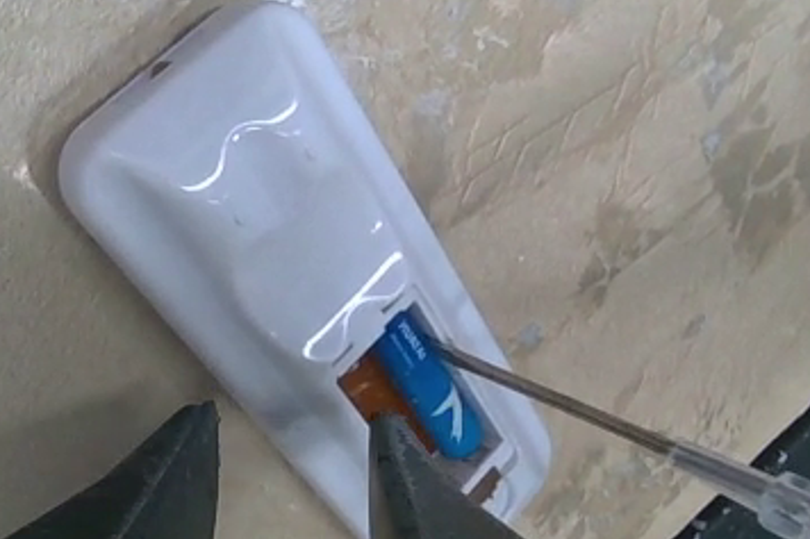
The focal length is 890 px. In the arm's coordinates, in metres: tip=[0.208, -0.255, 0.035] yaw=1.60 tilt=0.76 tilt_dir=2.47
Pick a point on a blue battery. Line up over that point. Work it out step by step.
Blue battery: at (419, 371)
Spot straight below the gripper: (259, 404)
Offset right in the picture ≈ 0.032 m
Offset up in the picture ≈ 0.001 m
Picture right, in the arm's axes = (cos(yaw), sin(yaw)) = (cos(1.60), sin(1.60)) = (-0.029, 1.000)
Picture up, in the arm's axes = (-sin(yaw), cos(yaw)) = (-1.000, -0.029)
Move = offset right · picture right + offset up · picture up = 0.032 · (-0.029, 1.000) + 0.001 · (-1.000, -0.029) = (-0.002, 0.032) m
Target = tip + move = (0.208, -0.255) + (-0.002, 0.032) = (0.206, -0.223) m
Distance to move = √((-0.002)² + 0.032²) = 0.032 m
Lined up before moving (within 0.02 m)? 0.032 ≥ 0.02, so no
